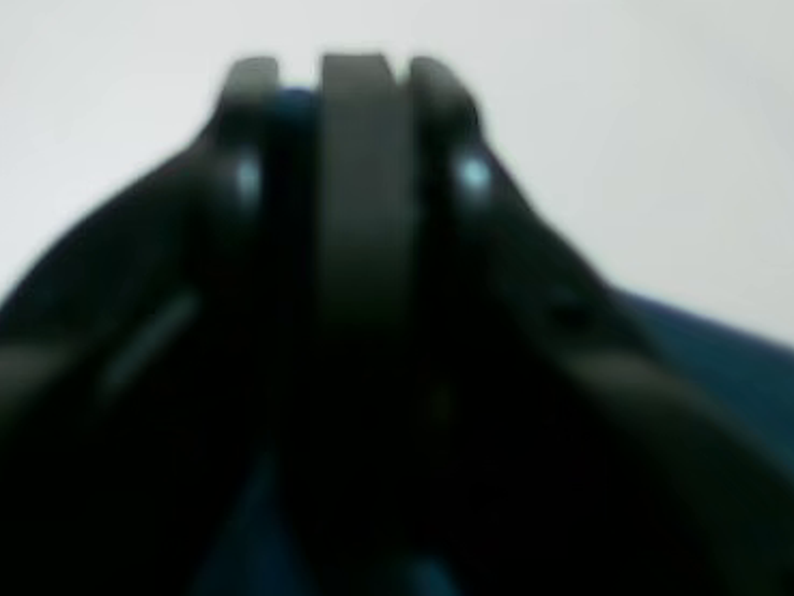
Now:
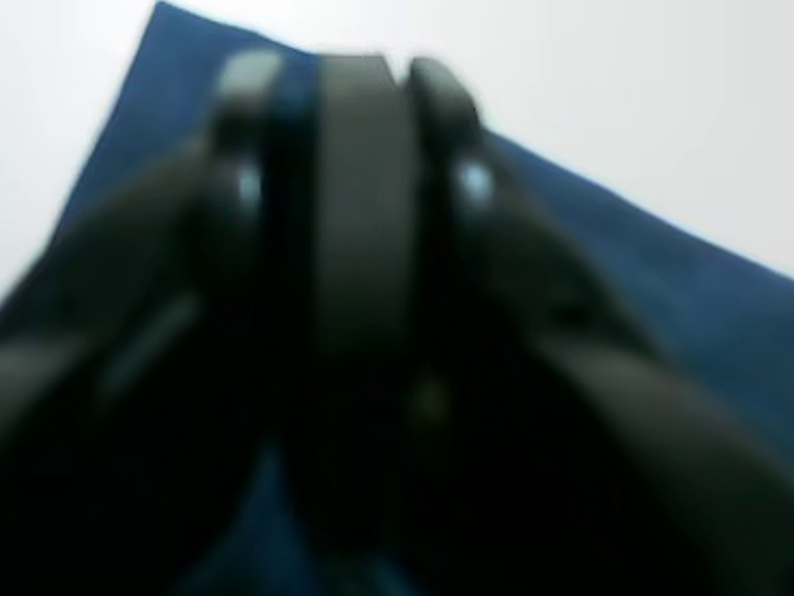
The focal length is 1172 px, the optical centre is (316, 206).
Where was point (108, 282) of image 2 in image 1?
on the gripper
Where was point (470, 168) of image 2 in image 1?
on the gripper
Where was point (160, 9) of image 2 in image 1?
out of view
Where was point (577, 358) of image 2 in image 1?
on the gripper
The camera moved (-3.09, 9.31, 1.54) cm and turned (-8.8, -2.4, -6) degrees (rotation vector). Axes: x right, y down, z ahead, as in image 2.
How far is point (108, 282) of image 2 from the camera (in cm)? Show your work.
Same point in image 1: it moves with the camera, so can't triangulate
Estimated depth: about 9.0 cm
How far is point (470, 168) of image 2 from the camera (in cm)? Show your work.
Same point in image 1: it moves with the camera, so can't triangulate
Estimated depth: about 10.3 cm
